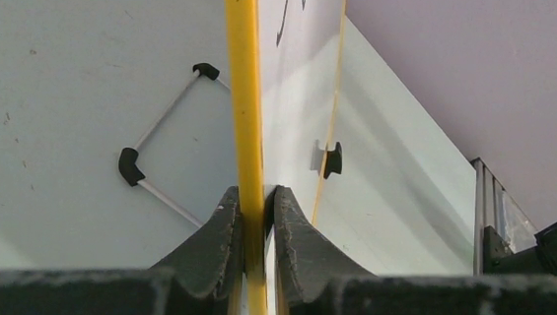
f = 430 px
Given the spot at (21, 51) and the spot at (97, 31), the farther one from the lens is the spot at (97, 31).
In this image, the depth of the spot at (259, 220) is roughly 11.2 cm.
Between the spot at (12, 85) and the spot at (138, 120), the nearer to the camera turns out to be the spot at (12, 85).
